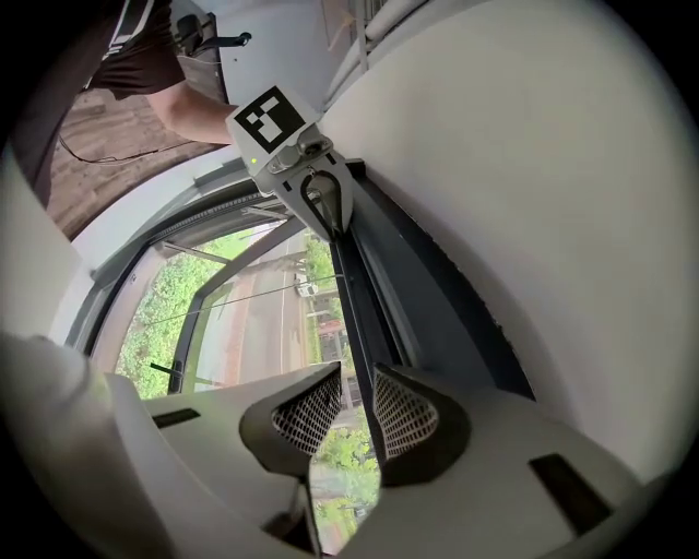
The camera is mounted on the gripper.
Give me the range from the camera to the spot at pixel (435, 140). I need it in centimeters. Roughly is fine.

That's 11 centimeters.

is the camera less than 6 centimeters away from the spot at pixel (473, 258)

nope

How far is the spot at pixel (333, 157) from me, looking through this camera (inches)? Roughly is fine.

About 7 inches.

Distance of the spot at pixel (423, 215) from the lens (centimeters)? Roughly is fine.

The spot at pixel (423, 215) sits about 18 centimeters away.

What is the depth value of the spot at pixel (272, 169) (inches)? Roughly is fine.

Estimated at 6 inches.

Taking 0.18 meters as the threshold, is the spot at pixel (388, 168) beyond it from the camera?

yep

